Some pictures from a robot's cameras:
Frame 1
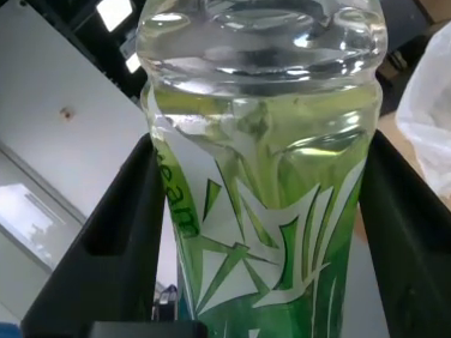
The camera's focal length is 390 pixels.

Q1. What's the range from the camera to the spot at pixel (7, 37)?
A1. 3.3 metres

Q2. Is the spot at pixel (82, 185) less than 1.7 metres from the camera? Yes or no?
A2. No

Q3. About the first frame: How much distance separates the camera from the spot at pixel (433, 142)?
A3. 0.5 metres

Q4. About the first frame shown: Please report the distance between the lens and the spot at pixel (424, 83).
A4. 0.6 metres

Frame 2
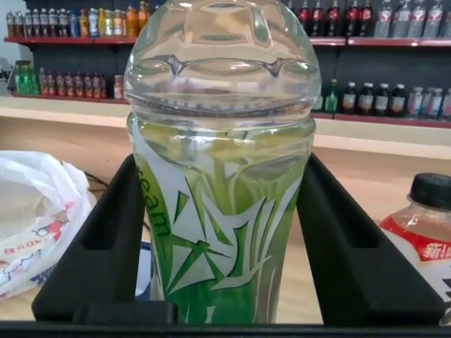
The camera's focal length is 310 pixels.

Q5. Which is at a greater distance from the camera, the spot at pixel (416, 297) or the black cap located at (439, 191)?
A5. The black cap located at (439, 191)

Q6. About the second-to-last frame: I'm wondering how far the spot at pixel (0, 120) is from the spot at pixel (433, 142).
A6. 3.6 metres

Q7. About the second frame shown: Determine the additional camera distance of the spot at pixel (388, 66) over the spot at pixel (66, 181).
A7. 1.4 metres

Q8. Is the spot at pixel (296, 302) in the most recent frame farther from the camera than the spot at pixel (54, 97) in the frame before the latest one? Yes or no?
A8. No

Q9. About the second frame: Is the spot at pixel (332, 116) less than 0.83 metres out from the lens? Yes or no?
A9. No

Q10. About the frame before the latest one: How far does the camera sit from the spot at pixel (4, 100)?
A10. 3.3 metres

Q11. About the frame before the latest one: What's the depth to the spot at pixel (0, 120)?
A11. 3.3 metres

